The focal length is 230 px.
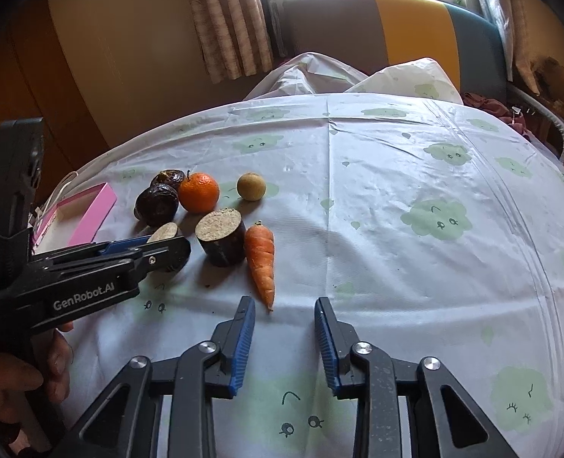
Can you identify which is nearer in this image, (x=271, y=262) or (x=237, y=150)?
(x=271, y=262)

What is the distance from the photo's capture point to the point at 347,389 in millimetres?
62

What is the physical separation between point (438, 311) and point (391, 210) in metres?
0.088

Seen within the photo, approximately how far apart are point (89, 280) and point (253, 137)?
267 millimetres

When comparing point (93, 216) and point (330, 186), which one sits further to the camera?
point (93, 216)

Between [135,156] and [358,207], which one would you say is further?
[135,156]

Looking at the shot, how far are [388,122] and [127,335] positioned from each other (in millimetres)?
369

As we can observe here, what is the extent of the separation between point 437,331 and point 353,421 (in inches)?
2.70

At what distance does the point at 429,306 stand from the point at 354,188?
0.385 feet

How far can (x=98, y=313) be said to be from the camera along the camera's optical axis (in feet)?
0.496

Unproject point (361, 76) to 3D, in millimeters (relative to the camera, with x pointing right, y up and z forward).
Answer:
(240, 471, 577)

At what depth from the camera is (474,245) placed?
0.132 m

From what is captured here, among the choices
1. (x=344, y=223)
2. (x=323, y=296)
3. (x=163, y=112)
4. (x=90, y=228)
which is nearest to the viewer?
(x=323, y=296)

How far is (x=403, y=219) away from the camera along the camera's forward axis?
162mm

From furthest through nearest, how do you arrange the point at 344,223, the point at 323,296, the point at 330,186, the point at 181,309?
the point at 330,186 > the point at 344,223 > the point at 181,309 > the point at 323,296

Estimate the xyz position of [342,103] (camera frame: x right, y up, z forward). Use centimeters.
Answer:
(9.6, 20.2, 32.8)

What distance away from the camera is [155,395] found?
0.058 metres

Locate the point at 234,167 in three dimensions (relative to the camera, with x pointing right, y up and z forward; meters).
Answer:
(-0.053, 0.070, 0.254)

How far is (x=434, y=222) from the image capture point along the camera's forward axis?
154mm

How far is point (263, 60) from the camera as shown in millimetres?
819

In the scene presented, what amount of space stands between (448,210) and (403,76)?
0.465m

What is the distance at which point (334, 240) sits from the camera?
16.1 centimetres

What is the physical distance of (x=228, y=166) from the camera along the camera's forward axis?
260mm
